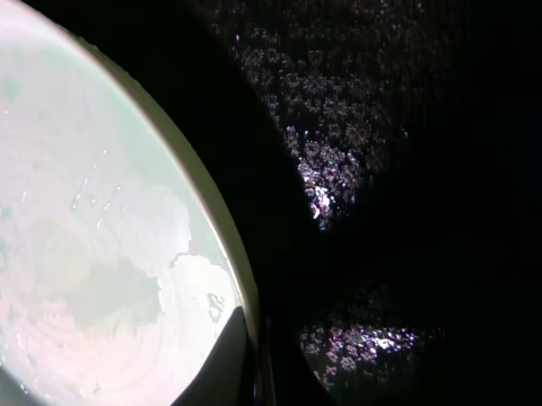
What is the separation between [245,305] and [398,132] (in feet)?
0.16

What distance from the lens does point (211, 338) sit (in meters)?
0.10

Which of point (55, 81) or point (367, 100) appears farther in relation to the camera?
point (55, 81)

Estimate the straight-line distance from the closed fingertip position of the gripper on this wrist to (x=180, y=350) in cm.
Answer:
3.1

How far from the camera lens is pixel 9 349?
0.15 m

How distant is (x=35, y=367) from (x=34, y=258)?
58 millimetres

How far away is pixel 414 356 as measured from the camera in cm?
8.7

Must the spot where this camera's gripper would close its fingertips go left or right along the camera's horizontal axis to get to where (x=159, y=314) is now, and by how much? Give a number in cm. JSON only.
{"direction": "left", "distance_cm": 2.9}

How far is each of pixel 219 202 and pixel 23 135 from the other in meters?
0.07

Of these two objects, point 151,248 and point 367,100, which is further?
point 151,248

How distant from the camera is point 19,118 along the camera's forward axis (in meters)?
0.10

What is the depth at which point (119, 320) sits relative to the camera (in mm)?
119

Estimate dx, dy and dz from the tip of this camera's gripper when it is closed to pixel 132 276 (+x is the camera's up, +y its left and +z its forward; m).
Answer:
(0.012, 0.037, 0.014)

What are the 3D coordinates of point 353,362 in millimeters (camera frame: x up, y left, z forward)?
(-40, -21, 93)

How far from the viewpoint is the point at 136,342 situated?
120mm

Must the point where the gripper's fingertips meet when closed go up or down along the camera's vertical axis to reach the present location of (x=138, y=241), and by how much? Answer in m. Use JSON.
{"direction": "up", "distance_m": 0.023}

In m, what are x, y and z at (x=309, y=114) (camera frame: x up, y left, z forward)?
(0.018, -0.008, 0.077)

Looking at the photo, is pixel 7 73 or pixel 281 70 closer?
pixel 281 70

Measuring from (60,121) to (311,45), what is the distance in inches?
2.79

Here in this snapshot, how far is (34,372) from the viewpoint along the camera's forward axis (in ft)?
0.50

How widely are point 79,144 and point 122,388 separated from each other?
0.09 m

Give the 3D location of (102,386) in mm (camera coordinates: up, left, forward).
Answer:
(-72, 66, 139)

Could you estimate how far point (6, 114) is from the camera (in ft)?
0.34

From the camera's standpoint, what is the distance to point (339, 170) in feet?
0.26

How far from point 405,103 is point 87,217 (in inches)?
3.63
